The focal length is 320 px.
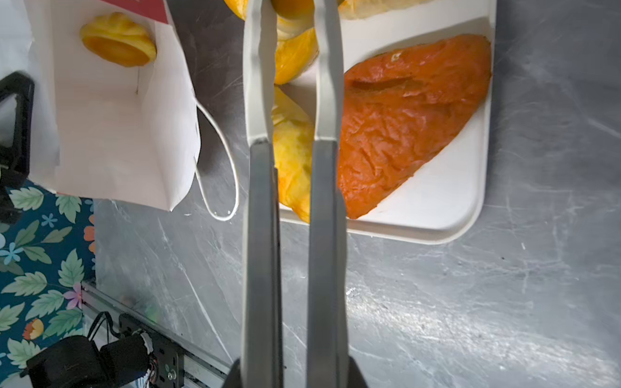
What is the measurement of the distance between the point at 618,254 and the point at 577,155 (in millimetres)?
55

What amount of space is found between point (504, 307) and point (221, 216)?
0.973 feet

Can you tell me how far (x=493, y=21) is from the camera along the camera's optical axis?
209 millimetres

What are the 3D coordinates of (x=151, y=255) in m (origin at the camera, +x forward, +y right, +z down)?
(0.502, -0.258, 0.094)

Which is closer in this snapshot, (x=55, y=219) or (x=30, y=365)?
(x=30, y=365)

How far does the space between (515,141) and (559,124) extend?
0.023 meters

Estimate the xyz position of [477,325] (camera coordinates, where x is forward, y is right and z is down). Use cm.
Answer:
(23.0, 11.5, 8.6)

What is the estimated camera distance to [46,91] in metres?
0.261

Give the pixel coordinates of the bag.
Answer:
(111, 139)

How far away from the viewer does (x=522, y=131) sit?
0.211 m

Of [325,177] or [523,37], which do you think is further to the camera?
[523,37]

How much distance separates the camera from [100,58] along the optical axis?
0.398 metres

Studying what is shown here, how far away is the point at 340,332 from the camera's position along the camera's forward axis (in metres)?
0.079

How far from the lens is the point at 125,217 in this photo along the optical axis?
0.556 meters

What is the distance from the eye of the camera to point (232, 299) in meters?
0.385

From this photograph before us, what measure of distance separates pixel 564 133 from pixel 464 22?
93 mm

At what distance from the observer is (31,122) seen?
25.9cm

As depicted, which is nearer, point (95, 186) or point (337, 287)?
point (337, 287)
